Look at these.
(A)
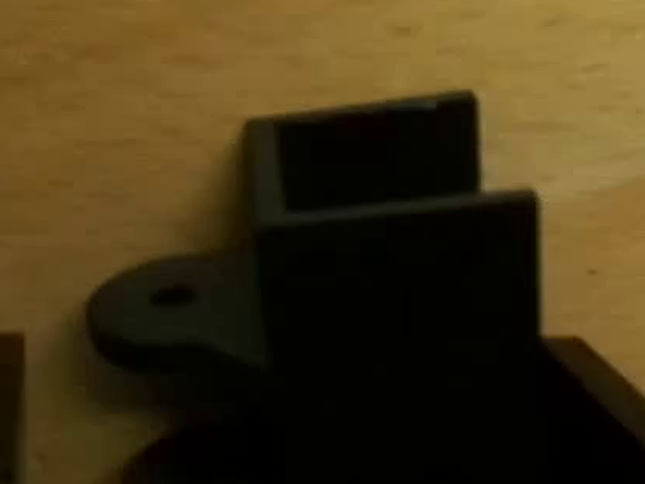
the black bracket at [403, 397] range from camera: 14.4 cm.
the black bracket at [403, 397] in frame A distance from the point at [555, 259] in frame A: 4.1 cm.
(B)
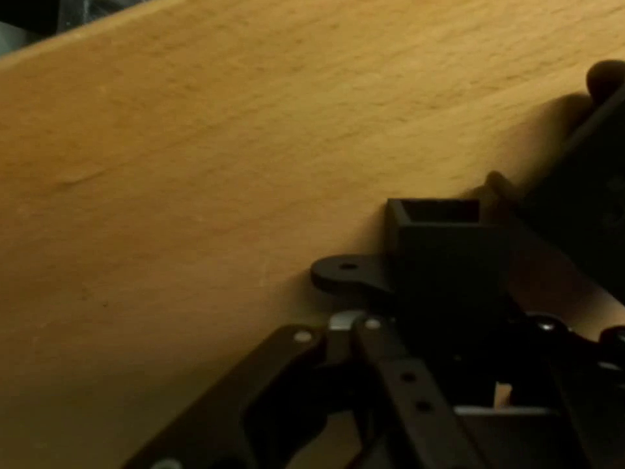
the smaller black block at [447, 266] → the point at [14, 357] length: 16.7 cm.
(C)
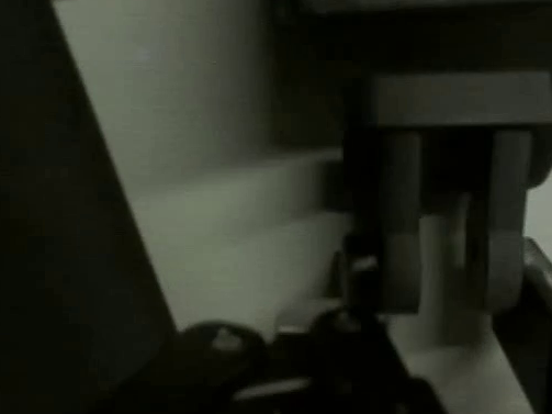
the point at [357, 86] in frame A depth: 15.9 cm.
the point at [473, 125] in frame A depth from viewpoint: 15.6 cm.
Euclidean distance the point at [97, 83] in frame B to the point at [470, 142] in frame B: 11.7 cm.
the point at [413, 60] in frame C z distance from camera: 17.4 cm.
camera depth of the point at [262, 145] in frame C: 17.6 cm.
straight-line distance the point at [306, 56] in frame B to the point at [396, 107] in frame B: 3.2 cm.
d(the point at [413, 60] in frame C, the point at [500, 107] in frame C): 4.1 cm.
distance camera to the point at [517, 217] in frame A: 13.5 cm.
